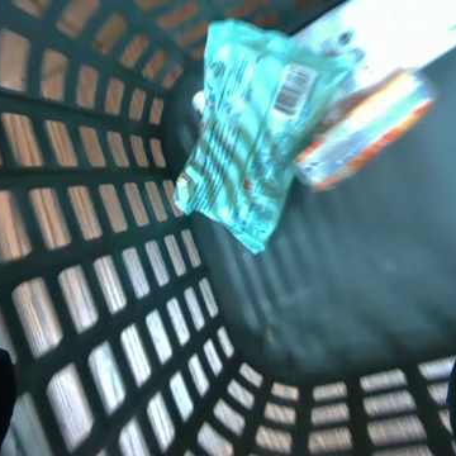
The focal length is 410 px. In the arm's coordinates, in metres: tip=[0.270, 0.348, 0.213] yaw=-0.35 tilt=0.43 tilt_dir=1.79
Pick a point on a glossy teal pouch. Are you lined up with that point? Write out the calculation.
Glossy teal pouch: at (250, 127)
Going straight down, the gripper lands at: (292, 253)
Gap right in the image ≈ -0.022 m
Gap up in the image ≈ 0.078 m
Image right, in the arm's axes = (cos(yaw), sin(yaw)) = (cos(-0.35), sin(-0.35)) = (0.939, -0.343)
Image up, in the arm's axes = (-sin(yaw), cos(yaw)) = (0.343, 0.939)
Move = gap right · image right + gap up · image up = -0.022 · (0.939, -0.343) + 0.078 · (0.343, 0.939) = (0.006, 0.081) m
New position = tip + move = (0.270, 0.348) + (0.006, 0.081) = (0.276, 0.429) m
Length of the move = √(0.006² + 0.081²) = 0.081 m
Lined up (within 0.02 m)? 0.081 ≥ 0.02, so no
